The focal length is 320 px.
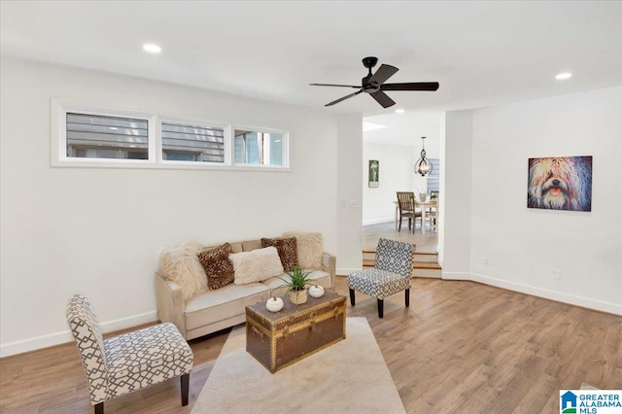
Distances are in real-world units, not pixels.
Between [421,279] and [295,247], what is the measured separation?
2.37 meters

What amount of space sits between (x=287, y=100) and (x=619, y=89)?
13.5 ft

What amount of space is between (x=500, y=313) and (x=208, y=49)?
14.4 ft

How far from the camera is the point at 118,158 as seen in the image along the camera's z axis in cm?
354

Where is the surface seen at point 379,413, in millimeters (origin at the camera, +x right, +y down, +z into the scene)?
(480, 1447, 2229)

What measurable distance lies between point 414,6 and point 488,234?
158 inches

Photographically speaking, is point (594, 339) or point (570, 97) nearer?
point (594, 339)

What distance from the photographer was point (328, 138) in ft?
17.4

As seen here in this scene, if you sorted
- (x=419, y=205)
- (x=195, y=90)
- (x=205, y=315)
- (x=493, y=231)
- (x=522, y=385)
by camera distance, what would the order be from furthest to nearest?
(x=419, y=205), (x=493, y=231), (x=195, y=90), (x=205, y=315), (x=522, y=385)

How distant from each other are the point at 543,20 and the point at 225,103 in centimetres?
340

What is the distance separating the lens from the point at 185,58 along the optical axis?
118 inches

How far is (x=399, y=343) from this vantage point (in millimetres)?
3217

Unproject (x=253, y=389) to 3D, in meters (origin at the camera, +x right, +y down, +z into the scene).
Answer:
(-0.45, 1.42, 2.48)

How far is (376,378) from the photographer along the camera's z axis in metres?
2.62

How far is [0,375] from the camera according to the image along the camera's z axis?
2.70 m

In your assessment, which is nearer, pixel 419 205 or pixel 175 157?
pixel 175 157

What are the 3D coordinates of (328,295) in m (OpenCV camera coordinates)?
(0.17, 0.89, 3.20)

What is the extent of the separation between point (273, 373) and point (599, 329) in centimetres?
360

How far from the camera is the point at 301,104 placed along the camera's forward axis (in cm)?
480

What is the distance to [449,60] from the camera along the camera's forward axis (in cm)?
304

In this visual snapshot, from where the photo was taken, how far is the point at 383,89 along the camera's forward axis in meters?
2.81

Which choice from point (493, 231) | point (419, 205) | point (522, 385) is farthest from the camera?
point (419, 205)
